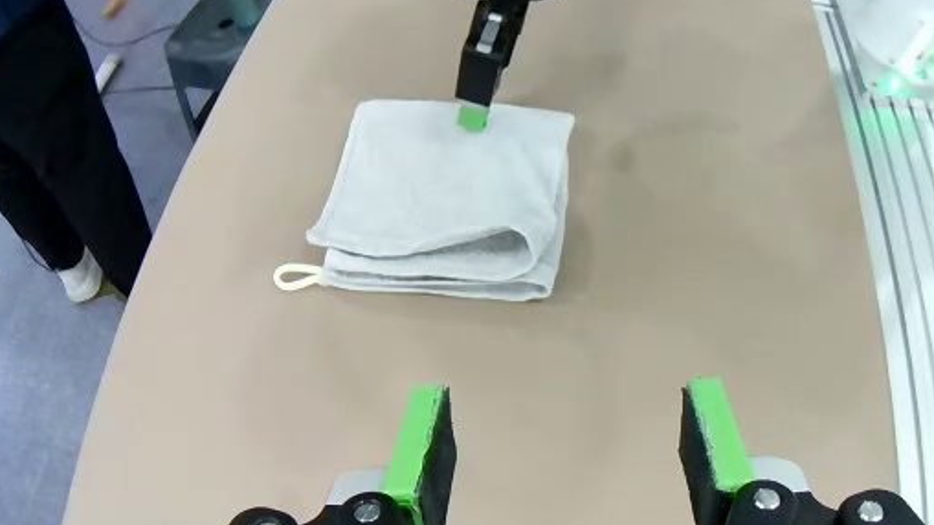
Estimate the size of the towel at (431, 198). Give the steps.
True span ~ 19.1 cm
Endpoints: (331, 194), (566, 205)
Span in pixels = sqrt((566 - 331)**2 + (205 - 194)**2) = 235 px
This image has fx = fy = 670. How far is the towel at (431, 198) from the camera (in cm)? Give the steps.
Depth = focal length * true span / span in pixels = 670 * 19.1 / 235 = 54.5 cm
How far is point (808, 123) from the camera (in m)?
0.586
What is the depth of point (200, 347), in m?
0.443
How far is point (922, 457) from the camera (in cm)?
55.9
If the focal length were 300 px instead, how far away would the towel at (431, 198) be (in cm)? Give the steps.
Depth = focal length * true span / span in pixels = 300 * 19.1 / 235 = 24.4 cm
